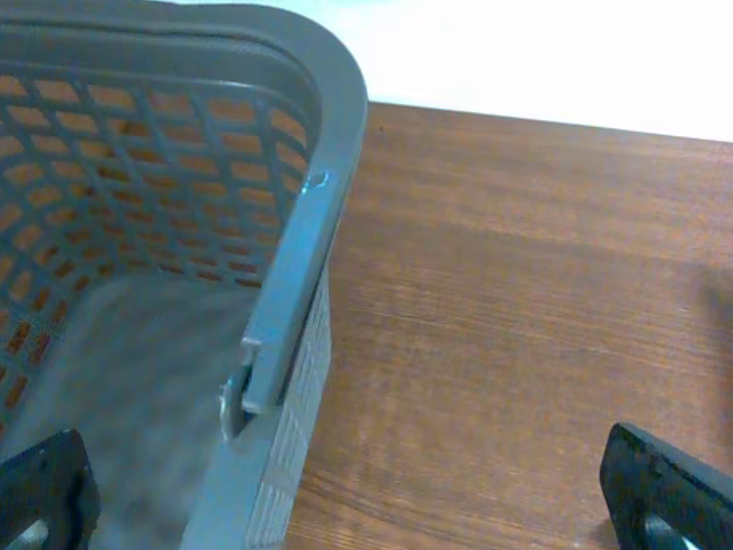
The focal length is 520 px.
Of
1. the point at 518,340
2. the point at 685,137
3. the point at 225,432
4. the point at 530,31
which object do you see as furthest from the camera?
the point at 685,137

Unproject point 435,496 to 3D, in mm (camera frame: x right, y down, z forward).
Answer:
(51, 166, 391)

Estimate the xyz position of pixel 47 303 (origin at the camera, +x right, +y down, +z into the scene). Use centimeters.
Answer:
(-25.6, 2.3, 40.6)

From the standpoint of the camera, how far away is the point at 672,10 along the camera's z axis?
0.434 m

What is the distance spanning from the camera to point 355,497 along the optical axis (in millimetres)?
394

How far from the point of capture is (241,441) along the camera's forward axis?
6.02 inches

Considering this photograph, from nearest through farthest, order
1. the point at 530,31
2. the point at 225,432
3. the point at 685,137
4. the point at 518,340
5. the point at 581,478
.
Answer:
the point at 225,432 < the point at 581,478 < the point at 518,340 < the point at 530,31 < the point at 685,137

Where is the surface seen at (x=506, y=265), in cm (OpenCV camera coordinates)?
(12.7, -0.9, 47.9)

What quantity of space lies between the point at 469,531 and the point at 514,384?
0.118 meters

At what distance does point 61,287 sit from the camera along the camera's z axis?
41.6 centimetres

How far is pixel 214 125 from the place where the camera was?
0.892ft

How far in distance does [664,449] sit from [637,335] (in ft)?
1.309

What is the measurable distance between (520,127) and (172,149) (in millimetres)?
386

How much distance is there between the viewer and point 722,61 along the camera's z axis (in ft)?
1.519

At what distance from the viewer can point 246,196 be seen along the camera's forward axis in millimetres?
330

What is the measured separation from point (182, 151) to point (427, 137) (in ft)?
1.044

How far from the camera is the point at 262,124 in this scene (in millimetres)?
260

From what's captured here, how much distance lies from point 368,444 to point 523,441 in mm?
120

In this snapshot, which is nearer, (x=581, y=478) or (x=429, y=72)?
(x=581, y=478)

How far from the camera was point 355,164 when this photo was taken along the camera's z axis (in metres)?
0.192

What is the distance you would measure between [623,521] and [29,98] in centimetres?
33.7

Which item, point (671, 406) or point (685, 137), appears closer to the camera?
point (671, 406)

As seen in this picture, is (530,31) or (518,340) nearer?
(518,340)
